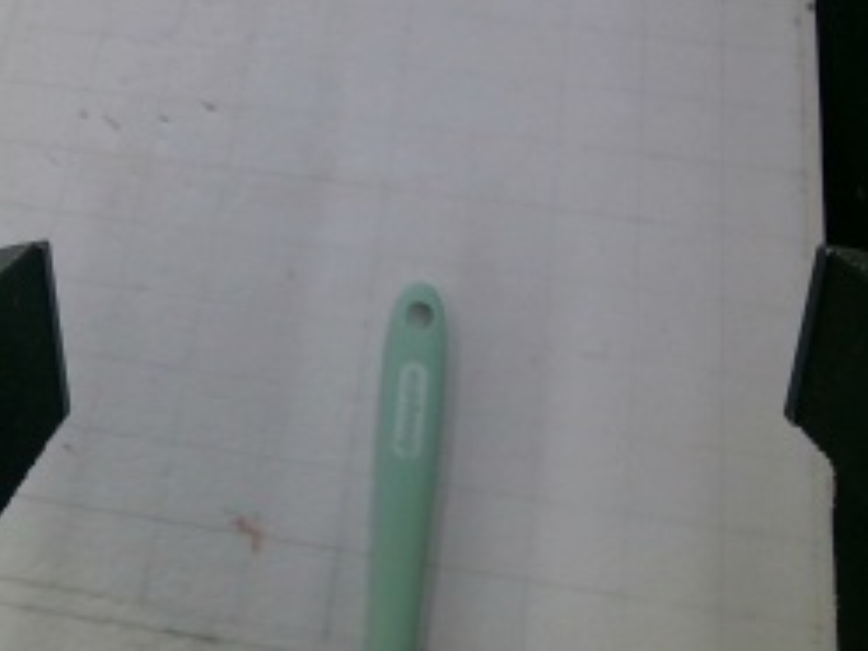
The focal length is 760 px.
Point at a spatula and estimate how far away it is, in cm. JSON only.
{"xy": [404, 470], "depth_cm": 19.4}
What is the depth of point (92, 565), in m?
0.194
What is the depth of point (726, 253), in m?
0.211
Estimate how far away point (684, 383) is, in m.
0.202
